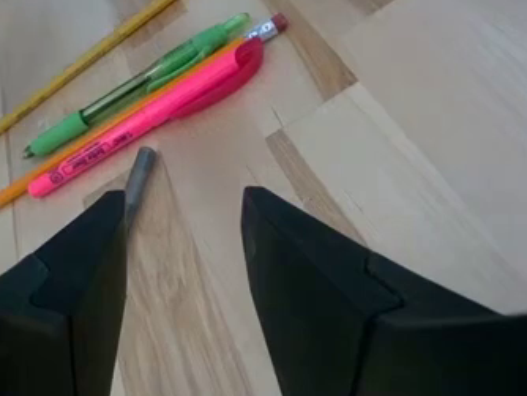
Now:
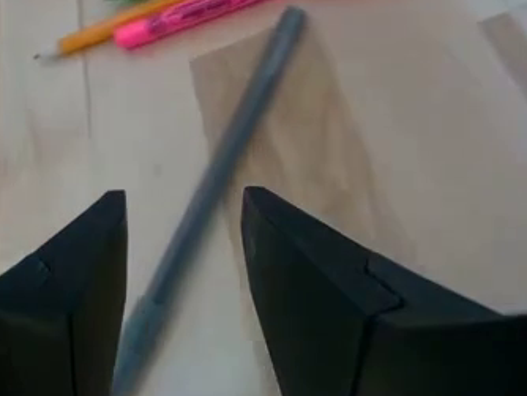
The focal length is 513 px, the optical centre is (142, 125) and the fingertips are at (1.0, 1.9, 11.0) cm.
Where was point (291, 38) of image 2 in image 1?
[145, 171]
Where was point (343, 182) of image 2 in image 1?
[183, 278]
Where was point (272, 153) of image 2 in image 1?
[137, 263]
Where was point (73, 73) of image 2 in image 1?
[6, 221]
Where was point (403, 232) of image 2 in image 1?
[222, 319]
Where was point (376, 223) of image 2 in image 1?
[206, 310]
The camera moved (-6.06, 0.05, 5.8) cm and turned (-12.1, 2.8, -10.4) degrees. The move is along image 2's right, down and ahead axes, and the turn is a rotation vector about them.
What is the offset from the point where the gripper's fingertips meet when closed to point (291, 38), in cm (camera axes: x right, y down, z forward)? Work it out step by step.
Same point in image 1: (145, 171)
Lens distortion: small
Without the rotation = (145, 171) rotated by (12.1, -2.8, 10.4) degrees = (121, 60)
Shift in x = 121 - 291 = -170 px
Pixels from centre = 121 - 142 = -21 px
Depth = (focal length * move right - pixels from centre * move ahead) / shift = (513 * (-6.06) - (-21) * 5.8) / (-170) = (-3108.78 - (-121.8)) / (-170) = -2986.98 / (-170) = 17.6 cm
Right of the camera = (x - centre x) * depth / focal length = (291 - 142) * 17.6 / 513 = 5.1 cm
Down from the camera = (y - centre y) * depth / focal length = (38 - 125) * 17.6 / 513 = -3.0 cm
From the fingertips = (right, down, depth) - fingertips = (5.1, -3.0, 17.6) - (1.0, 1.9, 11.0) = (4.1, -4.9, 6.6) cm
Between the fingers? no
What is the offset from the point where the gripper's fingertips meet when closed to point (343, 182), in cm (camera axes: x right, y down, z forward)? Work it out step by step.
Same point in image 1: (183, 278)
Lens distortion: small
Without the rotation = (183, 278) rotated by (12.1, -2.8, 10.4) degrees = (139, 168)
Shift in x = 139 - 343 = -204 px
Pixels from centre = 139 - 142 = -3 px
Depth = (focal length * move right - pixels from centre * move ahead) / shift = (513 * (-6.06) - (-3) * 5.8) / (-204) = (-3108.78 - (-17.4)) / (-204) = -3091.38 / (-204) = 15.2 cm
Right of the camera = (x - centre x) * depth / focal length = (343 - 142) * 15.2 / 513 = 6.0 cm
Down from the camera = (y - centre y) * depth / focal length = (182 - 125) * 15.2 / 513 = 1.7 cm
From the fingertips = (right, down, depth) - fingertips = (6.0, 1.7, 15.2) - (1.0, 1.9, 11.0) = (5.0, -0.2, 4.2) cm
Between the fingers? no
